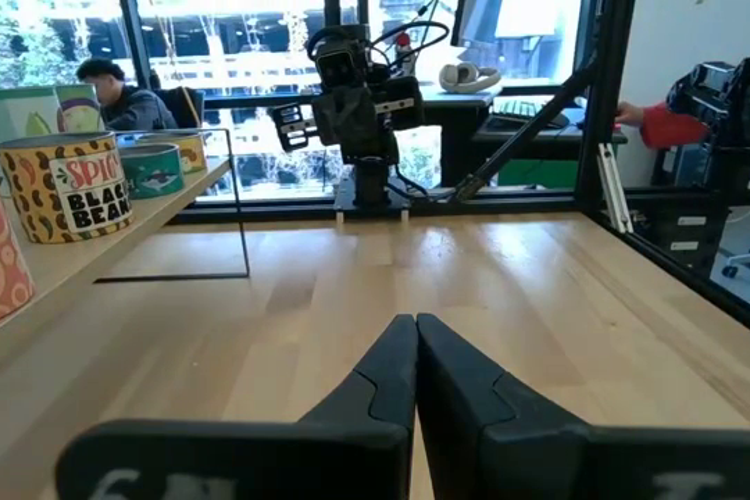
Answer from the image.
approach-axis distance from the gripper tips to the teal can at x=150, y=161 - 259 mm.
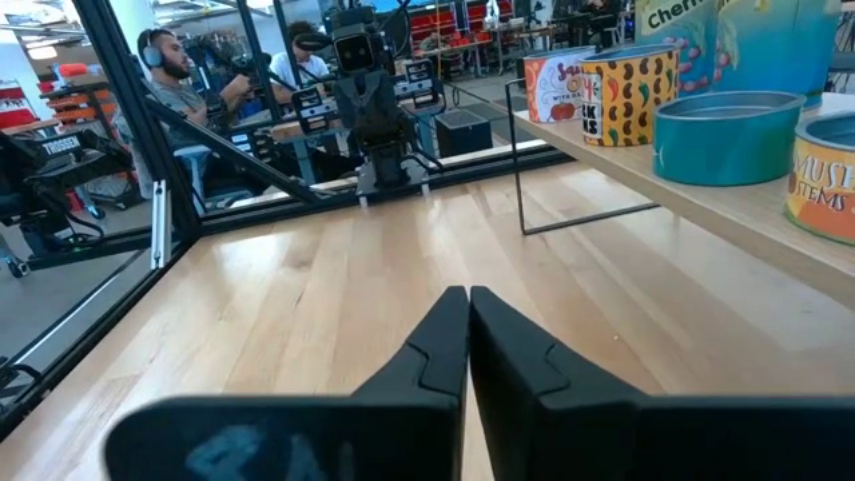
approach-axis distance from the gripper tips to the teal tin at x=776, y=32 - 213 mm.
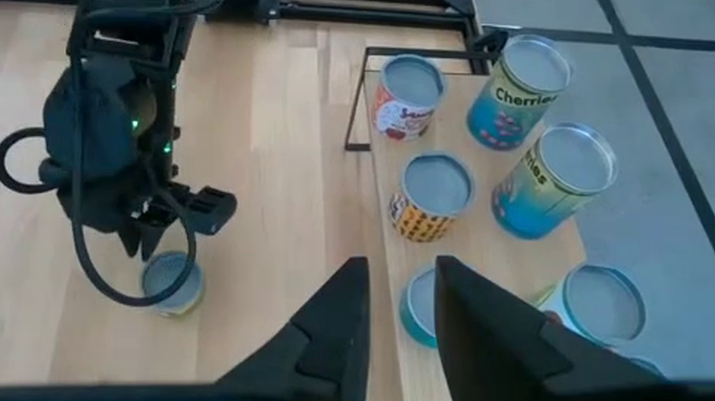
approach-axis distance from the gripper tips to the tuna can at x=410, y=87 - 377 mm.
